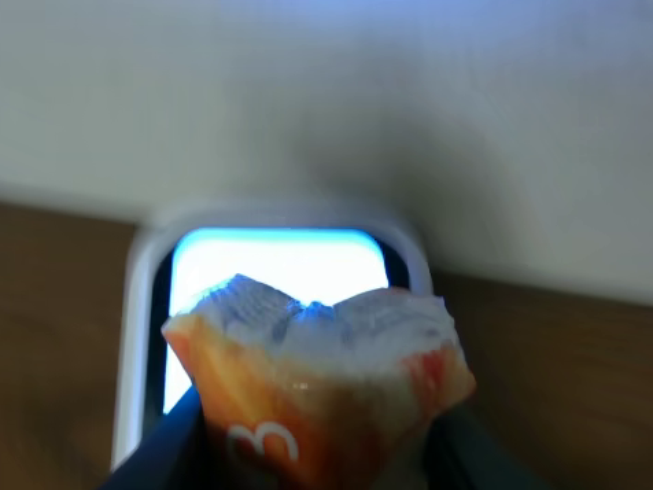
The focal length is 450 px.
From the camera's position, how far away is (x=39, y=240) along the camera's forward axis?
0.22m

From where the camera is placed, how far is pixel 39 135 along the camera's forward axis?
0.18 metres

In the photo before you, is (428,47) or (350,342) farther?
(428,47)

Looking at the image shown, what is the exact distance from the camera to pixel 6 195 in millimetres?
225

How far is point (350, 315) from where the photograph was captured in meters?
0.08

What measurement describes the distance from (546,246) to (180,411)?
0.18 metres

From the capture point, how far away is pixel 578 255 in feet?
0.66

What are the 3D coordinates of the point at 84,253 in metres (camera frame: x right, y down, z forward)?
(-0.124, 0.004, 0.220)

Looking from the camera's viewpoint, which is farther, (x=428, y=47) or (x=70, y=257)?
(x=70, y=257)

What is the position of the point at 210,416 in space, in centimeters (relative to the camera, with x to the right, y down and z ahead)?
(-1.9, 2.7, 7.0)

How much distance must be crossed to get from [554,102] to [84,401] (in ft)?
0.69

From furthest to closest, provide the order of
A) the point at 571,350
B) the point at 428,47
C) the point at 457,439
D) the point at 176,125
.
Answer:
1. the point at 571,350
2. the point at 176,125
3. the point at 428,47
4. the point at 457,439

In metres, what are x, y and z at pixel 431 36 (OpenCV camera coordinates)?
(0.031, -0.061, 0.131)

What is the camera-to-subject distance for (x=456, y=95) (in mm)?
146

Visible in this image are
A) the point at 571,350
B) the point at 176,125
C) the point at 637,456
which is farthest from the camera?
the point at 571,350

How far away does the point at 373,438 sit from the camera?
2.66 inches

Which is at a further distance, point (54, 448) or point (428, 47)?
point (54, 448)

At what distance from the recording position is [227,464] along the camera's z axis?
7.2cm

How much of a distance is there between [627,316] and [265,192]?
0.637ft

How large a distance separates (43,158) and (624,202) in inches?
9.65

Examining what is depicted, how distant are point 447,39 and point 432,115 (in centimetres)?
2.8

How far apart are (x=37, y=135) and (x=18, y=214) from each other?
6.7 cm

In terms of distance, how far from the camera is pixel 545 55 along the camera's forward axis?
13.2cm
